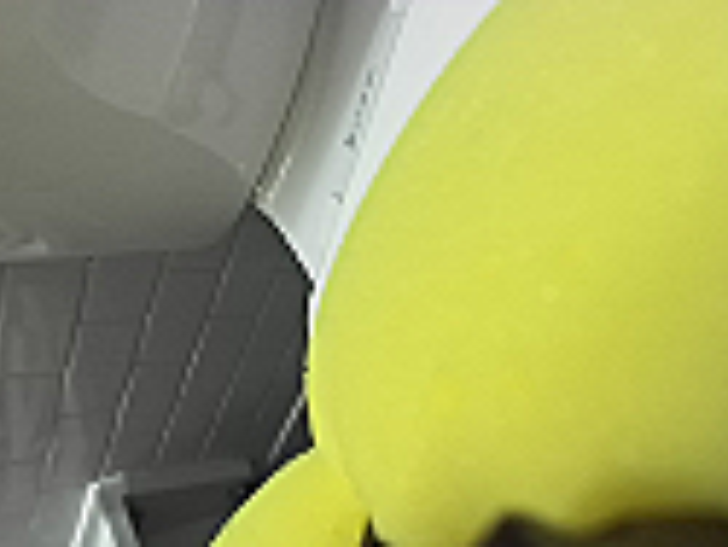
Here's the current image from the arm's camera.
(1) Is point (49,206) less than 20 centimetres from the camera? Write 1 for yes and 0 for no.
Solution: 0
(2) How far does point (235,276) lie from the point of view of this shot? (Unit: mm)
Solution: 678 millimetres
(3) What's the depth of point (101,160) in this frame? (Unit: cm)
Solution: 32.2 centimetres
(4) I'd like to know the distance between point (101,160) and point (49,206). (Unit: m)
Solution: 0.049 metres
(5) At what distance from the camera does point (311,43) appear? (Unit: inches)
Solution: 13.6 inches
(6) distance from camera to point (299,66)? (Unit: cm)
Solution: 34.5 centimetres
